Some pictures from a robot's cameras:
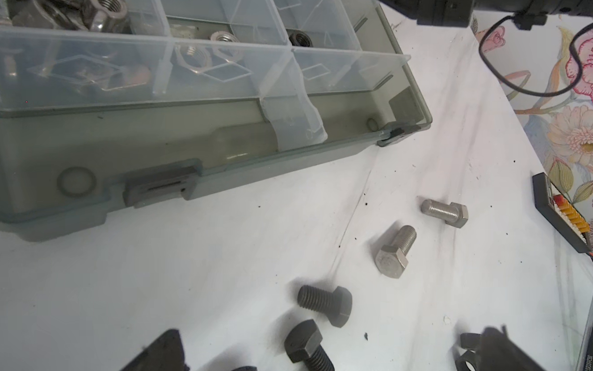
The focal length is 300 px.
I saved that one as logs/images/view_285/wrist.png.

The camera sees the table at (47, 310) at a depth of 151 millimetres.
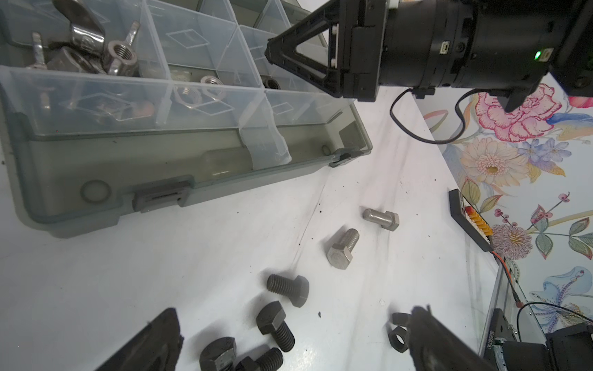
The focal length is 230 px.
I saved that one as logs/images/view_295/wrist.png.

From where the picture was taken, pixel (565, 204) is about 516 millimetres away.
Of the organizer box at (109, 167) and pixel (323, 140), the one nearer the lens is the organizer box at (109, 167).
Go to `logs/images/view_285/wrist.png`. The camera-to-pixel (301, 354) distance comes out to 178 millimetres.
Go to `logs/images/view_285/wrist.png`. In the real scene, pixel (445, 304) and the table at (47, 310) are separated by 287 millimetres, point to point.
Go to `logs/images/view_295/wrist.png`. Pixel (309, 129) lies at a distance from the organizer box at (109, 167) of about 216 millimetres.
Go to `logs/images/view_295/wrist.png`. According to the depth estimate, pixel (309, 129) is 309 millimetres from the camera.
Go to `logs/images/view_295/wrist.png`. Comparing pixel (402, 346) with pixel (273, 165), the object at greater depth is pixel (402, 346).
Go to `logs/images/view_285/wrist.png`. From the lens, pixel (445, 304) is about 276 millimetres away.
